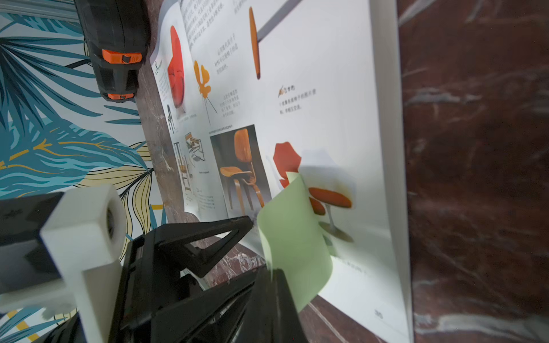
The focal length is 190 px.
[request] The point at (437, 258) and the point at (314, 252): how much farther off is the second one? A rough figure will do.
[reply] 3 centimeters
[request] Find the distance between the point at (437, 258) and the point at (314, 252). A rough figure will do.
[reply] 5 centimeters
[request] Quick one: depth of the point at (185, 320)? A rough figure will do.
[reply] 11 centimeters
